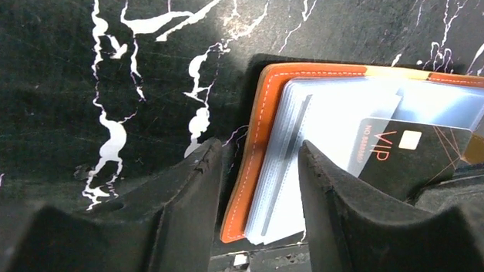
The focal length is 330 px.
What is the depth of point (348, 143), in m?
0.166
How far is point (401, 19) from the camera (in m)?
0.157
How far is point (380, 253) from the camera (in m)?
0.050
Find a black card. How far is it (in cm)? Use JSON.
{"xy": [408, 152], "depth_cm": 17.2}
